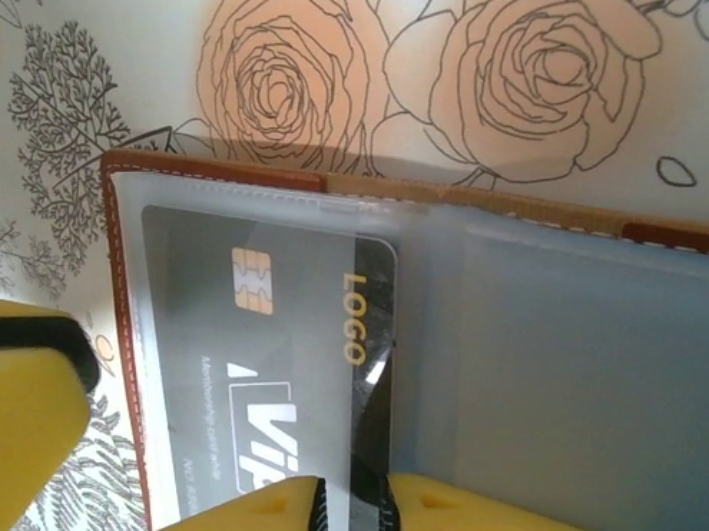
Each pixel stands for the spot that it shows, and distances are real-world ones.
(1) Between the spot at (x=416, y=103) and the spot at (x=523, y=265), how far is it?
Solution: around 2.8 centimeters
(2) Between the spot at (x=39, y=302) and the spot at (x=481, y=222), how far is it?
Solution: around 13.9 centimeters
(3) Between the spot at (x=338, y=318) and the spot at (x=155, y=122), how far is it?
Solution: around 5.6 centimeters
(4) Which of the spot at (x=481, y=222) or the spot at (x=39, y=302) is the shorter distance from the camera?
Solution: the spot at (x=481, y=222)
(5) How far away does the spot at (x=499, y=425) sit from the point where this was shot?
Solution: around 7.8 centimeters
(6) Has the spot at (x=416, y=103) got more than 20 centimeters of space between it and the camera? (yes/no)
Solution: no
